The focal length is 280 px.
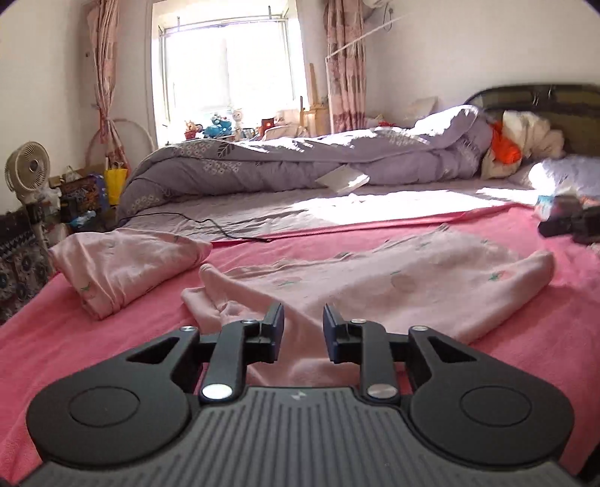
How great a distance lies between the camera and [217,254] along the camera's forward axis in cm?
45.6

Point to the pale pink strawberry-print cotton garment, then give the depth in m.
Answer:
(394, 284), 0.275 m

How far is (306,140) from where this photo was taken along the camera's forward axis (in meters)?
1.074

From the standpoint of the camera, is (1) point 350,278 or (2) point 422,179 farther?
(2) point 422,179

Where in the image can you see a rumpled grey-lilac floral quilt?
[300, 165]

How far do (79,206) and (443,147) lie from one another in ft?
6.952

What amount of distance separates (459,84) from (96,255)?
212.5cm

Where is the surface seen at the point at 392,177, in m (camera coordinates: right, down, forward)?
(0.354, -0.259, 1.031)

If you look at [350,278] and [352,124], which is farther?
[352,124]

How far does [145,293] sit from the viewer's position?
32.8 centimetres

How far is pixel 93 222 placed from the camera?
1489mm

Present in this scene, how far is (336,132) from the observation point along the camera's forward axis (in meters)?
2.232

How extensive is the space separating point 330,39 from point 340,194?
6.636 feet

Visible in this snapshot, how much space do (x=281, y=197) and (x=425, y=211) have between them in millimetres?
464

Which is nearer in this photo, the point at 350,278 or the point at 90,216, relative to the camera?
the point at 350,278

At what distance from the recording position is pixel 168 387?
0.057 meters

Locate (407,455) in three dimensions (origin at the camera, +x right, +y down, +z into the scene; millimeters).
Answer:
(20, 40, 38)

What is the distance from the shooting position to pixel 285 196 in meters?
0.917

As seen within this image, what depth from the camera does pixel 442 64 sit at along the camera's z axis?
1.555 m
